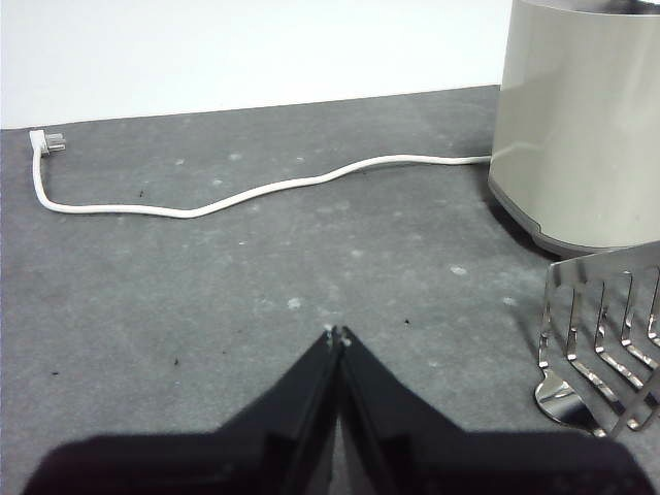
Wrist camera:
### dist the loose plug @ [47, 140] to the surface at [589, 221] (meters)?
Around 0.590 m.

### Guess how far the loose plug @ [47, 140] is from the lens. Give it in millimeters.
That's 570 mm.

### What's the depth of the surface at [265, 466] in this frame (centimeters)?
About 5.5 cm.

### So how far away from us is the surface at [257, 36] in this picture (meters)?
The surface at [257, 36] sits about 0.664 m away.

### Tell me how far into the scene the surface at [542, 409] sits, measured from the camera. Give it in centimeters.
24.4 cm.

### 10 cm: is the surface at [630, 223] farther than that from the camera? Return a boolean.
True

